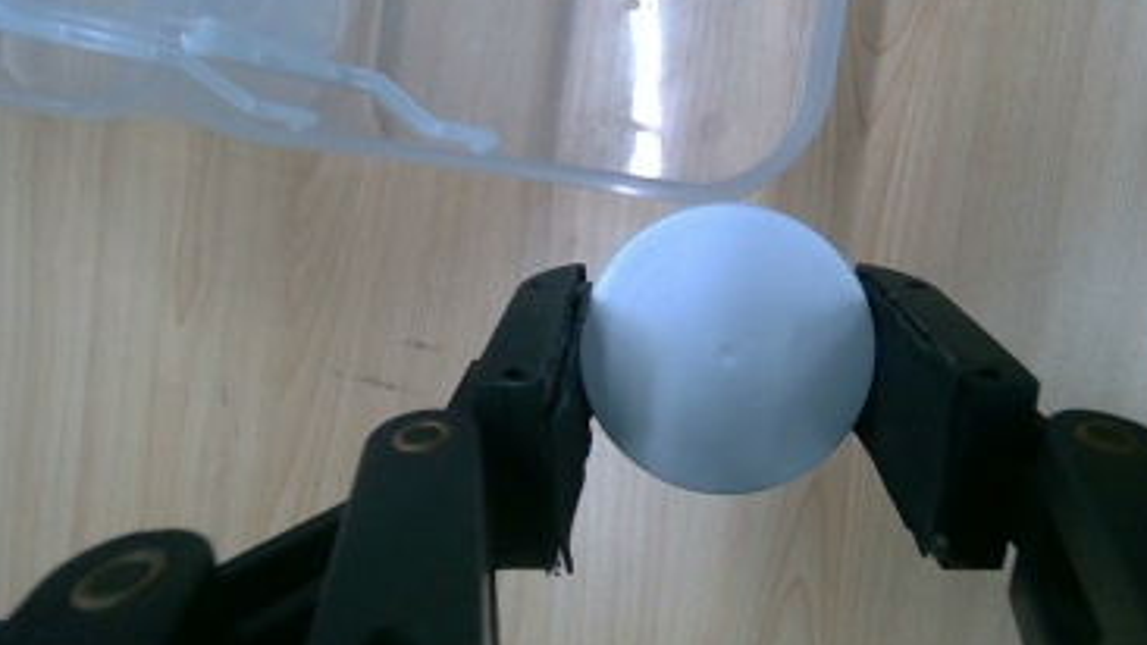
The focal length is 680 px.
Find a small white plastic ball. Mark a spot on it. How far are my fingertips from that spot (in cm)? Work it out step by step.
Where the fingertips would meet: pixel (707, 327), depth ≈ 11.4 cm
Small white plastic ball: pixel (728, 349), depth ≈ 9.0 cm
Ahead = object depth − fingertip depth = 9.0 − 11.4 = -2.4 cm
Right of the fingertips ≈ 0.1 cm
Down from the fingertips ≈ 0.1 cm
Total distance = √(ahead² + right² + down²) = √((-2.4)² + 0.1² + 0.1²) = 2.4 cm
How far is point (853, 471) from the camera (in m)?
0.268
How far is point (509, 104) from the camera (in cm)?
28.0
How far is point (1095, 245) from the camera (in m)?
0.251
